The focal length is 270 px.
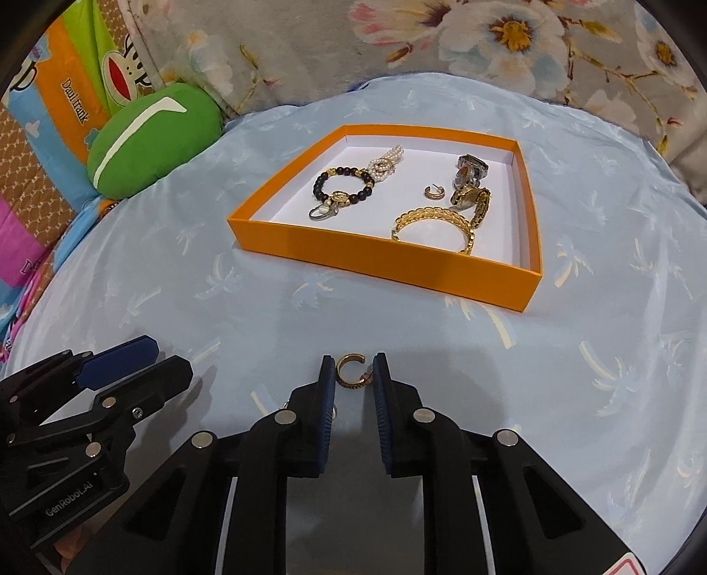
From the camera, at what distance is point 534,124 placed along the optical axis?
0.253 metres

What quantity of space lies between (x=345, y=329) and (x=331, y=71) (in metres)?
0.493

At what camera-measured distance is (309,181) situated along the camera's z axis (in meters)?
0.258

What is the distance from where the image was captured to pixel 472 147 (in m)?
0.243

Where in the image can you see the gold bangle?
(435, 223)

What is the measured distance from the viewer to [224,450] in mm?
67

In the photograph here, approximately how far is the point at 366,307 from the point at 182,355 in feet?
0.395

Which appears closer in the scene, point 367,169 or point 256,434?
point 256,434

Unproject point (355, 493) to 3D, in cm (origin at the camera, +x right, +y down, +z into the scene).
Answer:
(0.0, 8.1, 9.2)

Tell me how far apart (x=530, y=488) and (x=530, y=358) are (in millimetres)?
82

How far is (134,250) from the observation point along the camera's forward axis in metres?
0.250

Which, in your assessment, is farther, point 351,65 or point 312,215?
point 351,65

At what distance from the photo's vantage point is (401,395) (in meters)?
0.093

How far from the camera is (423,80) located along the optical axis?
13.05 inches

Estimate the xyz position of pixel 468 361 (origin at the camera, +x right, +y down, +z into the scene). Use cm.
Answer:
(5.5, 3.1, 12.3)

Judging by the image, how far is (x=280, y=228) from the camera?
165 millimetres

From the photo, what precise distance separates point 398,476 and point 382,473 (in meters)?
0.038

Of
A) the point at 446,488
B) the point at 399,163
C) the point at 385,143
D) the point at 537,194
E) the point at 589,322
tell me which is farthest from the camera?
the point at 385,143
